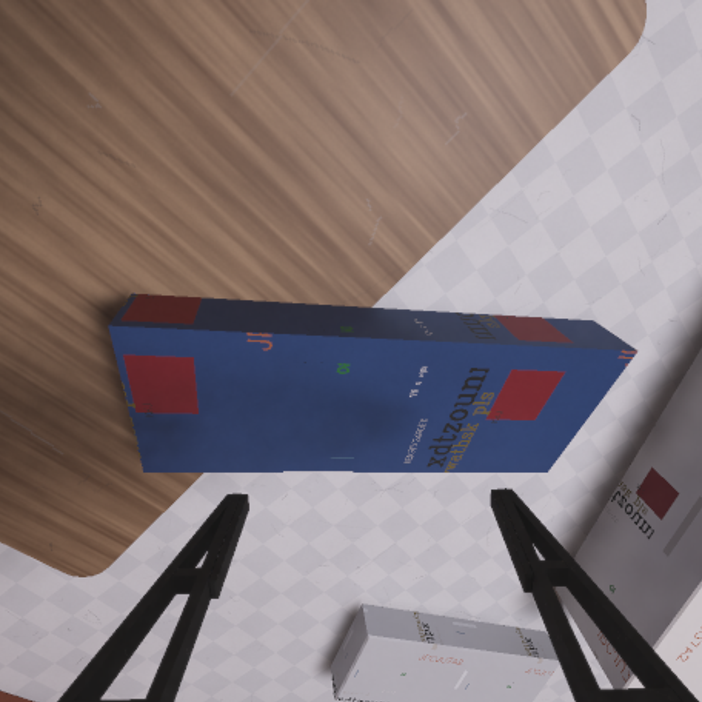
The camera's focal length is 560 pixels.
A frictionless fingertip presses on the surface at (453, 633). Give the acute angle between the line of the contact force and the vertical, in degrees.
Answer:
90 deg.
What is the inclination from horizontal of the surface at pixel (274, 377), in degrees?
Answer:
22 deg.
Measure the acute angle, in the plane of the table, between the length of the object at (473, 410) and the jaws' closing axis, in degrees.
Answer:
8 deg.
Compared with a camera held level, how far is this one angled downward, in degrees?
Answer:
65 deg.
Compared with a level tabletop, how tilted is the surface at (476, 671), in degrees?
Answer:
0 deg.
